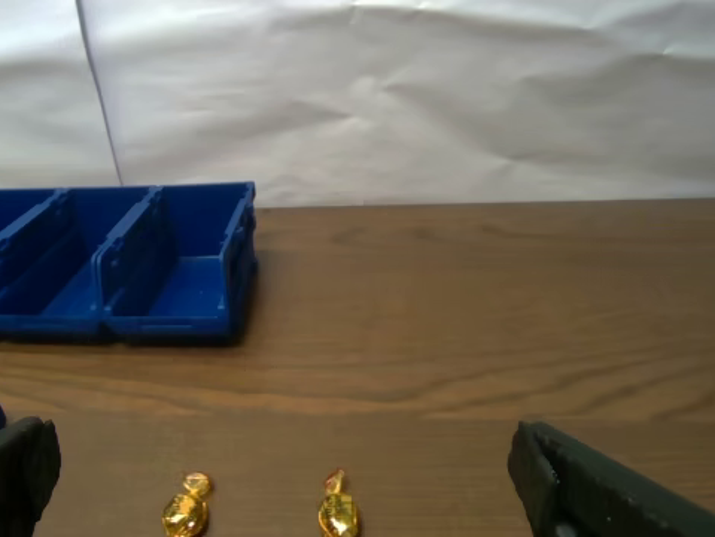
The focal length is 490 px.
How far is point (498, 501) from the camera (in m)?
0.26
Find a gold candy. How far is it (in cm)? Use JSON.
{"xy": [188, 509], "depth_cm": 25.6}
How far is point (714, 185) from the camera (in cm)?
54.5
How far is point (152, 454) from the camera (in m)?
0.30
